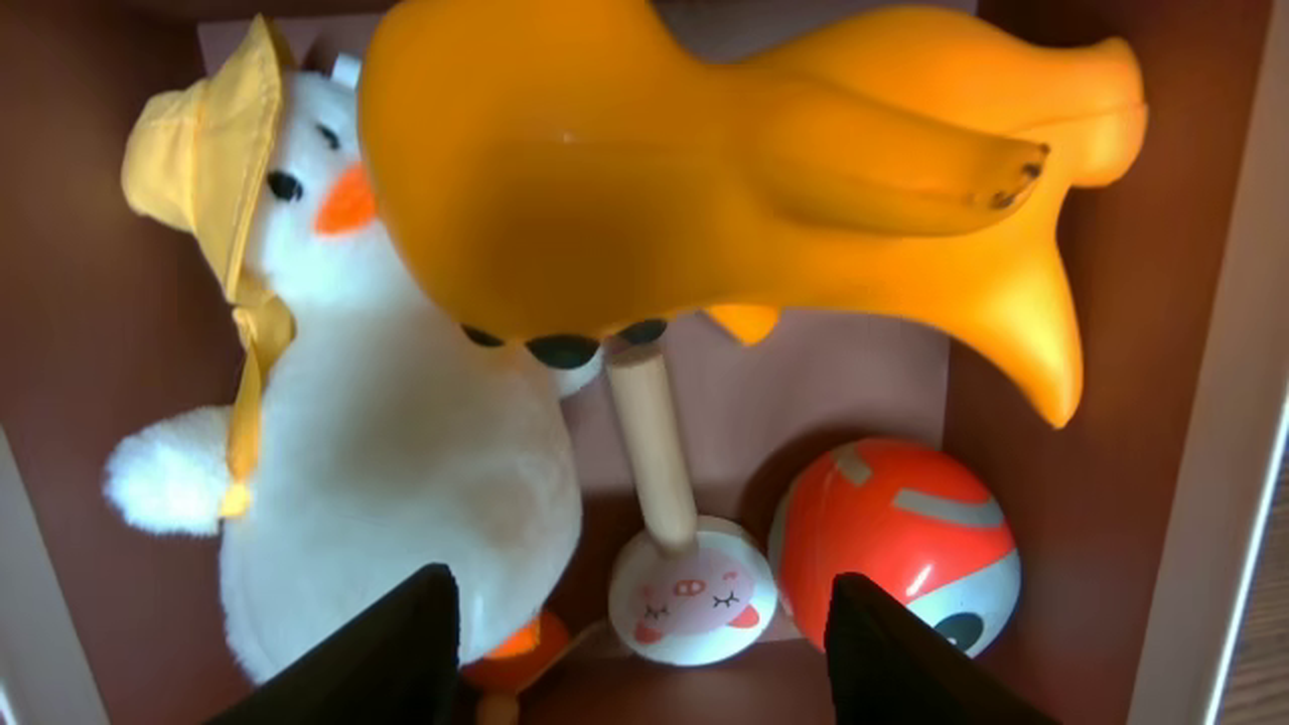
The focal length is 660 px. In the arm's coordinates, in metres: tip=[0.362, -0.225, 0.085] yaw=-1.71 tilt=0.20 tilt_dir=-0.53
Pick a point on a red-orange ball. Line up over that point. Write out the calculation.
Red-orange ball: pixel (899, 534)
Spot straight below the gripper: (619, 406)
Gap right in the picture ≈ 0.061 m
Gap up in the picture ≈ -0.017 m
Picture right, in the arm's axes = (cos(yaw), sin(yaw)) = (cos(-1.71), sin(-1.71)) = (-0.139, -0.990)
Picture up, in the arm's axes = (-sin(yaw), cos(yaw)) = (0.990, -0.139)
Move = gap right * picture right + gap up * picture up = 0.061 * (-0.139, -0.990) + (-0.017) * (0.990, -0.139) = (-0.025, -0.058) m
Target = tip + move = (0.362, -0.225) + (-0.025, -0.058) = (0.337, -0.283) m
Distance to move = sqrt((-0.025)^2 + (-0.058)^2) = 0.063 m
Lined up before the move (within 0.02 m)? 0.063 >= 0.02, so no
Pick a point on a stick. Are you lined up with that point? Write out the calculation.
Stick: pixel (653, 448)
Spot straight below the gripper: (619, 406)
Gap right in the picture ≈ 0.009 m
Gap up in the picture ≈ -0.011 m
Picture right, in the arm's axes = (cos(yaw), sin(yaw)) = (cos(-1.71), sin(-1.71)) = (-0.139, -0.990)
Picture up, in the arm's axes = (-sin(yaw), cos(yaw)) = (0.990, -0.139)
Move = gap right * picture right + gap up * picture up = 0.009 * (-0.139, -0.990) + (-0.011) * (0.990, -0.139) = (-0.012, -0.007) m
Target = tip + move = (0.362, -0.225) + (-0.012, -0.007) = (0.350, -0.232) m
Distance to move = sqrt((-0.012)^2 + (-0.007)^2) = 0.014 m
Lined up (within 0.02 m)? 0.014 < 0.02, so yes
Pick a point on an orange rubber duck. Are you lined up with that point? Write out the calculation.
Orange rubber duck: pixel (665, 164)
Spot straight below the gripper: (619, 406)
Gap right in the picture ≈ 0.005 m
Gap up in the picture ≈ 0.061 m
Picture right, in the arm's axes = (cos(yaw), sin(yaw)) = (cos(-1.71), sin(-1.71)) = (-0.139, -0.990)
Picture up, in the arm's axes = (-sin(yaw), cos(yaw)) = (0.990, -0.139)
Move = gap right * picture right + gap up * picture up = 0.005 * (-0.139, -0.990) + 0.061 * (0.990, -0.139) = (0.060, -0.013) m
Target = tip + move = (0.362, -0.225) + (0.060, -0.013) = (0.422, -0.238) m
Distance to move = sqrt(0.060^2 + (-0.013)^2) = 0.061 m
Lined up (within 0.02 m)? 0.061 >= 0.02, so no
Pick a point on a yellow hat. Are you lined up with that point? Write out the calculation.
Yellow hat: pixel (210, 156)
Spot straight below the gripper: (619, 406)
Gap right in the picture ≈ -0.075 m
Gap up in the picture ≈ 0.062 m
Picture right, in the arm's axes = (cos(yaw), sin(yaw)) = (cos(-1.71), sin(-1.71)) = (-0.139, -0.990)
Picture up, in the arm's axes = (-sin(yaw), cos(yaw)) = (0.990, -0.139)
Move = gap right * picture right + gap up * picture up = -0.075 * (-0.139, -0.990) + 0.062 * (0.990, -0.139) = (0.072, 0.066) m
Target = tip + move = (0.362, -0.225) + (0.072, 0.066) = (0.434, -0.159) m
Distance to move = sqrt(0.072^2 + 0.066^2) = 0.098 m
Lined up (within 0.02 m)? 0.098 >= 0.02, so no
